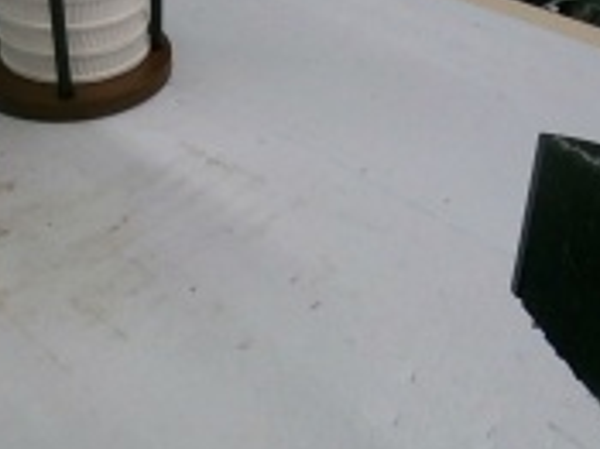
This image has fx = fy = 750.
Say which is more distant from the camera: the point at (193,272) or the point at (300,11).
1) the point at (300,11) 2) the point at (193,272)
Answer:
1
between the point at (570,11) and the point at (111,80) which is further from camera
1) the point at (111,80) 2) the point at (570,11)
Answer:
2
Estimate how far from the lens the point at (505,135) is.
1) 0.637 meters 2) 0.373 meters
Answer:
2
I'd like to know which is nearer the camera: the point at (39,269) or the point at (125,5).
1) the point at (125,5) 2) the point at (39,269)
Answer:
2
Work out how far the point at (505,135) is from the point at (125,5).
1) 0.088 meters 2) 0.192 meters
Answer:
2
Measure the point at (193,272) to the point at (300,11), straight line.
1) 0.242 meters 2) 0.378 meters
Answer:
1
